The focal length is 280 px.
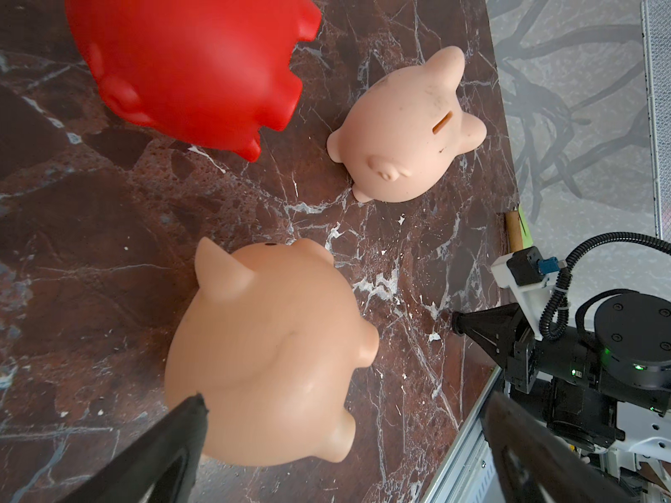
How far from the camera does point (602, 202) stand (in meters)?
0.561

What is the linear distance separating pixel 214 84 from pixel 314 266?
0.093m

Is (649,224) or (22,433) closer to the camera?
(22,433)

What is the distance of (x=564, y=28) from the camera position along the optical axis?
51.6cm

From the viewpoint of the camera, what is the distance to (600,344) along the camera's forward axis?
236 millimetres

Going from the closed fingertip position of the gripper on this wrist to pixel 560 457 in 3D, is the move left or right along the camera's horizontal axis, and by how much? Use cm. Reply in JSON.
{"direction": "right", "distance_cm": 5.0}

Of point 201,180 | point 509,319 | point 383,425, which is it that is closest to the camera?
point 201,180

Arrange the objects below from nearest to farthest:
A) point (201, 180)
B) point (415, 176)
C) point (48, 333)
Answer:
point (48, 333), point (201, 180), point (415, 176)

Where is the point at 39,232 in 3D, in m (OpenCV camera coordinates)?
(-0.155, -0.010, 0.153)

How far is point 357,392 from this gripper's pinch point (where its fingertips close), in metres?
0.212

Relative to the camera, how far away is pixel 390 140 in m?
0.215

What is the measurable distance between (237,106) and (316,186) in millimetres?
130

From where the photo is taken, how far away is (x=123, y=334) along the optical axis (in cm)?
17.3

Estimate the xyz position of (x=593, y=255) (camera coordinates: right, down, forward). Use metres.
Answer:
(0.571, 0.009, 0.603)

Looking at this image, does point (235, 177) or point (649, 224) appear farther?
point (649, 224)

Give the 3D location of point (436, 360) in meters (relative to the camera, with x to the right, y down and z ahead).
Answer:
(0.138, 0.139, 0.379)

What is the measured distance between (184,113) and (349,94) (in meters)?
0.203

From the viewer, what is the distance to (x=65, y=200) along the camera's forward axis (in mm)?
159

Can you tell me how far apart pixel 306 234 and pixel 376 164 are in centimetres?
8.4

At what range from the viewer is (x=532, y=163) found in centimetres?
62.3

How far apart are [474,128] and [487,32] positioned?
1.448 ft

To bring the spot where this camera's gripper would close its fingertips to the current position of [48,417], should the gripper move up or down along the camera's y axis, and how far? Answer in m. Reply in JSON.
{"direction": "down", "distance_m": 0.031}

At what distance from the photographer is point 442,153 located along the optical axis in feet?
0.739

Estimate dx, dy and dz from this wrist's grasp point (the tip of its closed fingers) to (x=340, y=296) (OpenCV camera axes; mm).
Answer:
(-1, -28, 51)

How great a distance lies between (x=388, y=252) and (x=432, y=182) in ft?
0.339

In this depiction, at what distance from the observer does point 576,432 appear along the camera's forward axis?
393 mm

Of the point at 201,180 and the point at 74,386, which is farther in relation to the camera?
the point at 201,180
